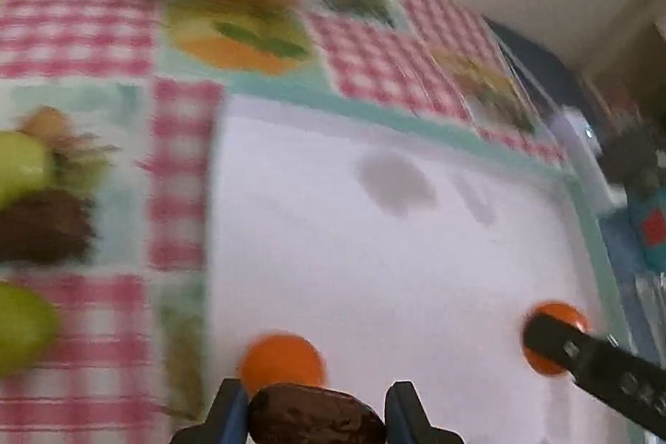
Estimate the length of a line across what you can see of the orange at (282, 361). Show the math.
True size ≈ 3.4 cm
Endpoints: (237, 366), (322, 357)
Size in the image = √((322 − 237)² + (366 − 357)²) = 85 px
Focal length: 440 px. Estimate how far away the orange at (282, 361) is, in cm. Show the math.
Distance from the camera = focal length × true size ÷ size in the image = 440 × 3.4 ÷ 85 = 17.6 cm
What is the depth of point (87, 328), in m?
0.174
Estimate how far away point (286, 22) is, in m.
0.308
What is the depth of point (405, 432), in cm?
9.5
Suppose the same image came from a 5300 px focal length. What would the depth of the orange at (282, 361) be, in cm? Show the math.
Distance from the camera = focal length × true size ÷ size in the image = 5300 × 3.4 ÷ 85 = 212.0 cm
